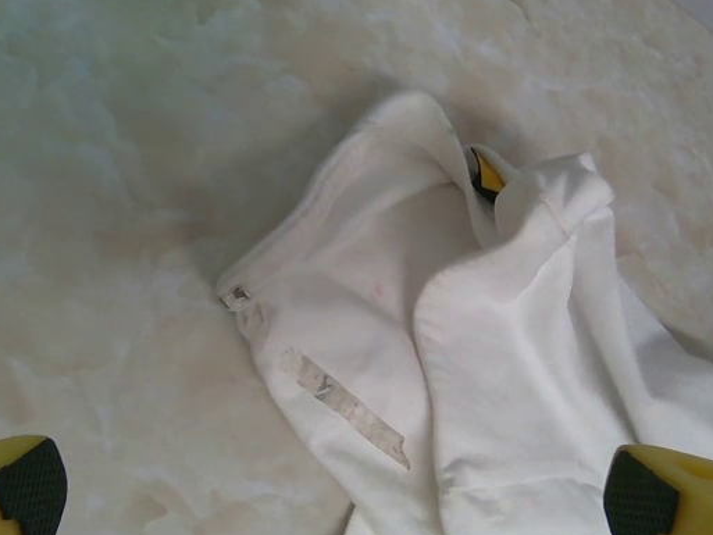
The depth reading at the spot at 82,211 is 19.6 centimetres.
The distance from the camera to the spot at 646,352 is 29.7 centimetres.
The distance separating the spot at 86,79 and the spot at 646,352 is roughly 30.0 centimetres.
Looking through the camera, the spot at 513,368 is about 25.4 centimetres away.
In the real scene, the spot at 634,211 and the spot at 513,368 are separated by 18.0 centimetres, point to point.
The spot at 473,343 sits 24.7 centimetres from the camera.
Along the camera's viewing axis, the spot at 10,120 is 19.1 centimetres out.
